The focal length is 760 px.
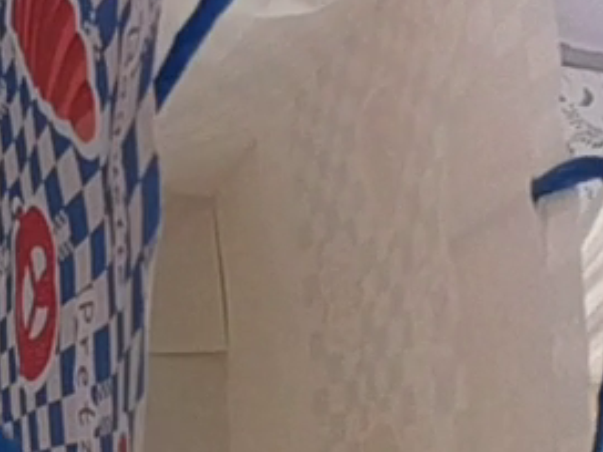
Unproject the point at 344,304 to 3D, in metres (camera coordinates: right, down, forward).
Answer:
(0.016, 0.028, 0.268)

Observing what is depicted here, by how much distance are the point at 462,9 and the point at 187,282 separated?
21.9 cm

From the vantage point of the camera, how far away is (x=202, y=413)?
0.366m

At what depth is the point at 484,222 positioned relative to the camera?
0.670ft

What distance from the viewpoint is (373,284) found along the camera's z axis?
0.831 ft

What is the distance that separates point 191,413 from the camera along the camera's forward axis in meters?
0.365

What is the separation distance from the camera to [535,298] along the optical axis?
0.186m

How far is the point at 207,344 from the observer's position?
375 mm

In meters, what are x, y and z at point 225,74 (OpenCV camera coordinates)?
(-0.026, -0.053, 0.259)

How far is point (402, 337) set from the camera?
0.236 m

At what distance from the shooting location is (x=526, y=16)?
0.189m

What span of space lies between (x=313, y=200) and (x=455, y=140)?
3.28 inches

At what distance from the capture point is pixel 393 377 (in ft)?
0.784

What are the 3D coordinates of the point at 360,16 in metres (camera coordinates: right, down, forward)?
(0.021, -0.068, 0.241)
